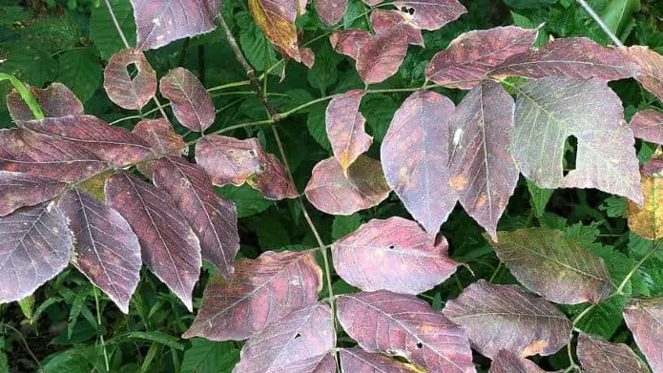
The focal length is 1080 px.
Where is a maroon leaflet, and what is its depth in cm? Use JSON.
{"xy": [483, 155], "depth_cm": 58.4}
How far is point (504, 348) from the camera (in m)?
0.63
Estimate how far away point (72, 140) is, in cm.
58.6
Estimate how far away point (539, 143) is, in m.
0.58
